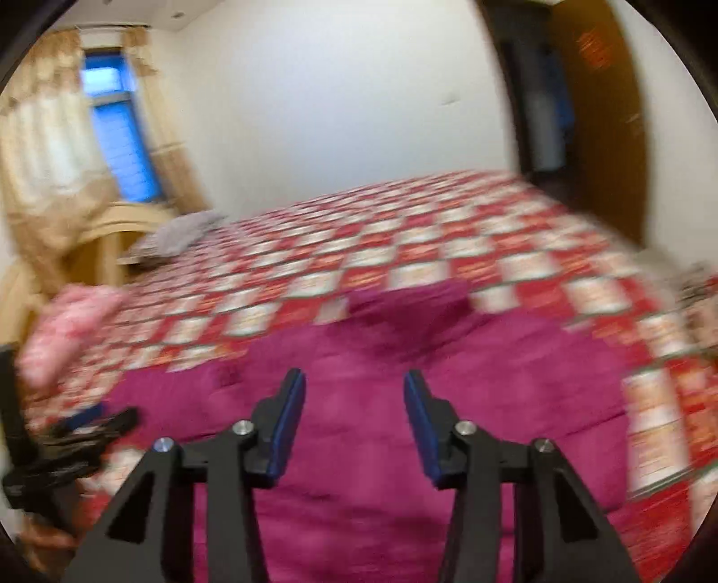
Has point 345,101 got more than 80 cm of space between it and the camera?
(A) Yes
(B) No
(A)
